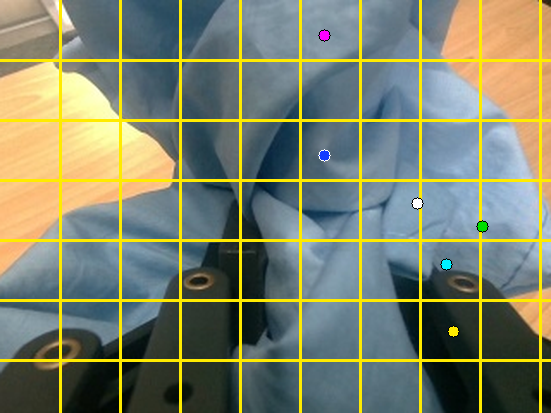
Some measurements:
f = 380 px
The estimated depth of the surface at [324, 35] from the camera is 73 millimetres.
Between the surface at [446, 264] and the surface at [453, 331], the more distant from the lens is the surface at [446, 264].
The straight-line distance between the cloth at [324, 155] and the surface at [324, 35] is 25 millimetres.
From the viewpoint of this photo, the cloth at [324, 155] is 86 millimetres away.
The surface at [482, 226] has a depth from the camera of 93 millimetres.
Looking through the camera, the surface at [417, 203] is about 94 millimetres away.
